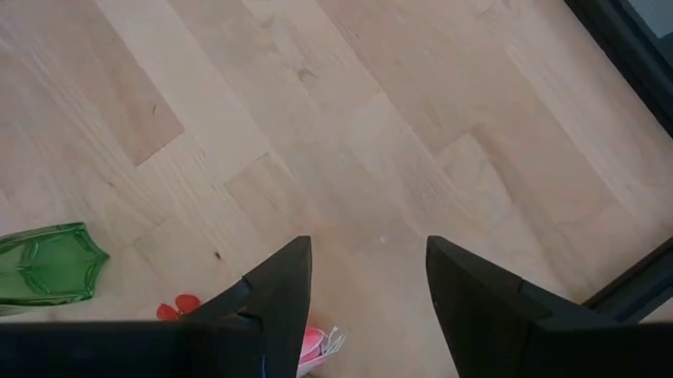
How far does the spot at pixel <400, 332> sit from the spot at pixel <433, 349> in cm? 2.9
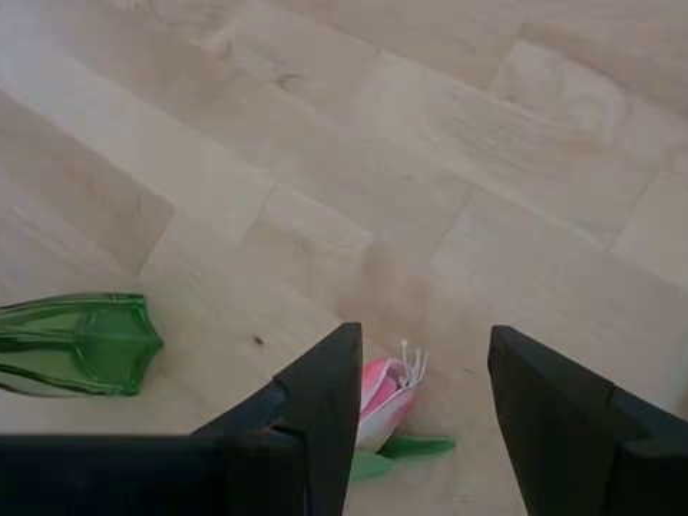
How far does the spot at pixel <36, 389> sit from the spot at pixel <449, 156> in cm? 23.8
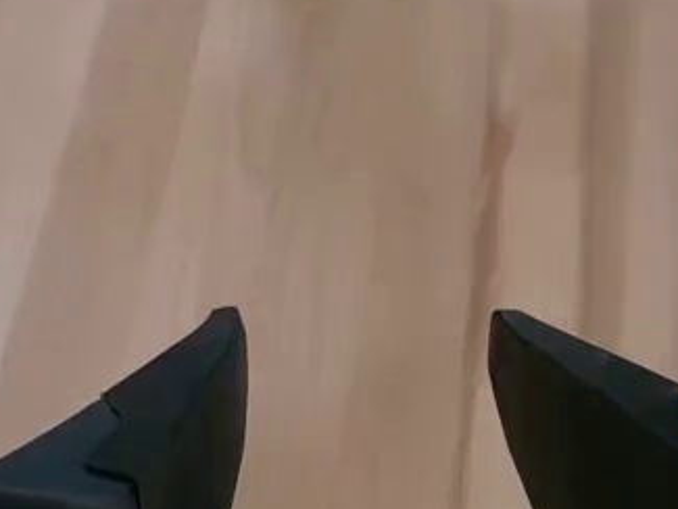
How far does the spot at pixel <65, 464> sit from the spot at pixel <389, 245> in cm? 24.4
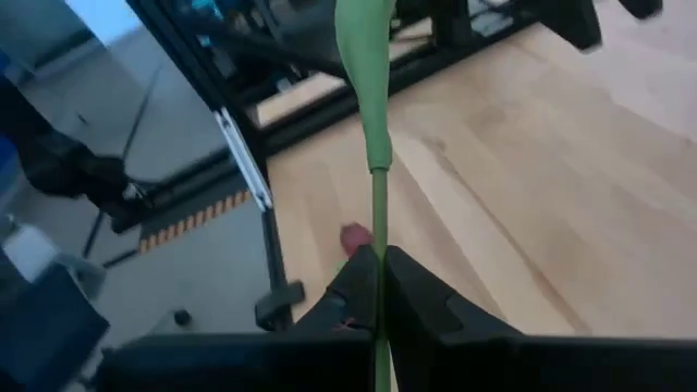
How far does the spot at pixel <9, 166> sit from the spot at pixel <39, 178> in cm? 371.0
